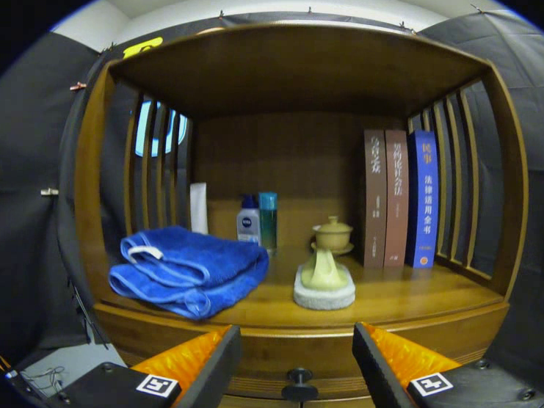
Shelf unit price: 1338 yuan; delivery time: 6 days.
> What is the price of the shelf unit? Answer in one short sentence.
The shelf unit costs 1338 yuan.
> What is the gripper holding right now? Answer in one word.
Nothing
> Which has the larger depth value, the white tube near <198, 208> or the spot near <324, 281>?
Comparing how far the white tube near <198, 208> and the spot near <324, 281> are from the camera, the farther is the white tube.
> which of the surface at <471, 244> and the surface at <176, 143> does the camera see from farther away
Seen from the camera, of the surface at <471, 244> and the surface at <176, 143> the further one is the surface at <176, 143>.
> The folded blue towel near <186, 270> is less than 0.37 meters from camera, true? Write 1 for yes and 0 for no.
1
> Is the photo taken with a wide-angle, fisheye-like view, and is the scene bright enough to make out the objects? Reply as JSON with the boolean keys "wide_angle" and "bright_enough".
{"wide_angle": true, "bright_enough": true}
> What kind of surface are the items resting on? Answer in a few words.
A brown wooden shelf
> Is it the case that the countertop near <396, 299> is closer to the camera than the spot near <332, 235>? Write 1 for yes and 0 for no.
1
